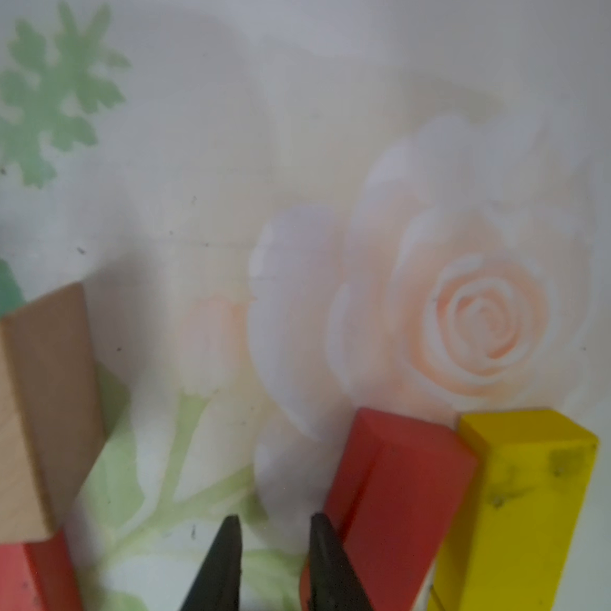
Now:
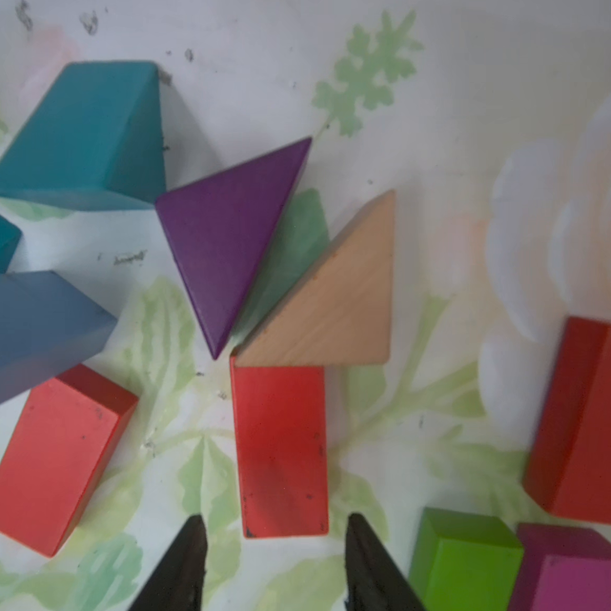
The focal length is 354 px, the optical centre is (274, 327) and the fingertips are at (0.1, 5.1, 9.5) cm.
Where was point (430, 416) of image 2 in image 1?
[203, 525]
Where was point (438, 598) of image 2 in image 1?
out of view
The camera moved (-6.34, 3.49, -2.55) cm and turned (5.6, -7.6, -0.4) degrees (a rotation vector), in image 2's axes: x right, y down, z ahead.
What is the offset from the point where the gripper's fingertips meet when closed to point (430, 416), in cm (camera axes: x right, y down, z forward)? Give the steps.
Match in image 1: (203, 525)
Lens distortion: small
Corrected for the turn = (203, 525) rotated by (-5.6, 7.6, 0.4) degrees = (246, 569)
Shift in x = 246 - 430 = -184 px
Pixels from centre = 246 - 274 = -28 px
Depth = (focal length · move right - pixels from centre · move ahead) / shift = (354 · (-6.34) - (-28) · (-2.55)) / (-184) = (-2244.36 - 71.4) / (-184) = -2315.76 / (-184) = 12.6 cm
Right of the camera ≈ 5.6 cm
Down from the camera ≈ 2.9 cm
Offset = (right, down, depth) - fingertips = (5.6, 2.9, 12.6) - (0.1, 5.1, 9.5) = (5.5, -2.2, 3.1) cm
Between the fingers? no
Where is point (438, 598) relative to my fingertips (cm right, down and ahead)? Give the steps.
Match in image 1: out of view, so can't triangulate
Estimated depth ≈ 12.3 cm
Right of the camera ≈ 5.7 cm
Down from the camera ≈ 8.8 cm
Offset = (right, down, depth) - fingertips = (5.7, 8.8, 12.3) - (0.1, 5.1, 9.5) = (5.6, 3.7, 2.8) cm
Between the fingers? no
